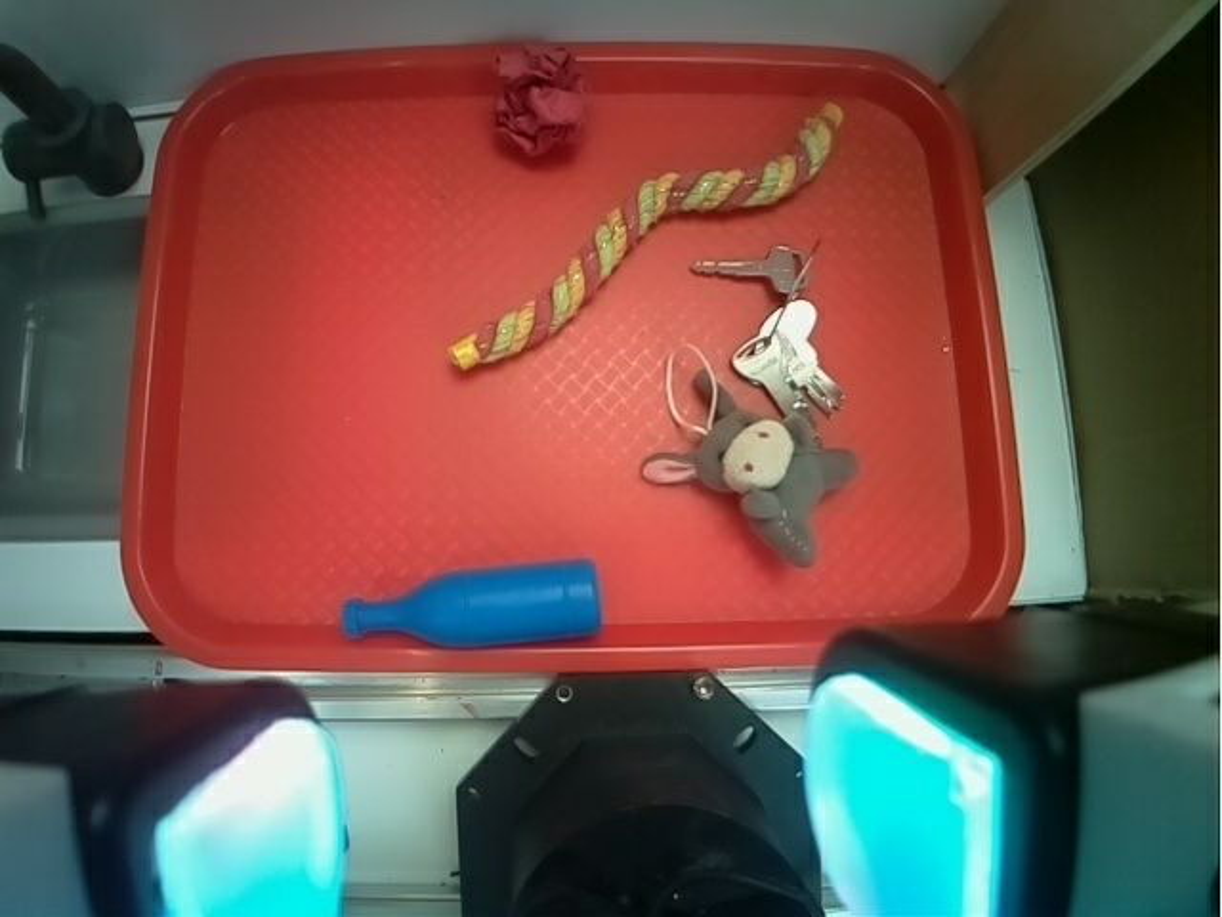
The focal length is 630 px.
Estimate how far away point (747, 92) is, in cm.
31.6
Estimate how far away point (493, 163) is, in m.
0.310
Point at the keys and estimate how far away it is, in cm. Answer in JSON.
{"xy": [783, 344], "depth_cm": 29.4}
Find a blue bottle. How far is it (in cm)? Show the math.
Location: (478, 608)
Edges: (342, 623), (600, 597)
Size in pixels = sqrt((600 - 342)**2 + (623 - 597)**2) = 259 px
Physical size ~ 11.4 cm
Depth = focal length * physical size / size in pixels = 630 * 11.4 / 259 = 27.7 cm
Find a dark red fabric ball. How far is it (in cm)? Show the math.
Location: (539, 100)
Edges: (540, 48), (540, 157)
Size in pixels = 157 - 48 = 109 px
Physical size ~ 4.8 cm
Depth = focal length * physical size / size in pixels = 630 * 4.8 / 109 = 27.7 cm
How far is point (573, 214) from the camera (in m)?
0.307
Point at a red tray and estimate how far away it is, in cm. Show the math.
Location: (516, 478)
Edges: (136, 358), (1003, 358)
Size in pixels = 1003 - 136 = 867 px
Physical size ~ 40.8 cm
Depth = focal length * physical size / size in pixels = 630 * 40.8 / 867 = 29.6 cm
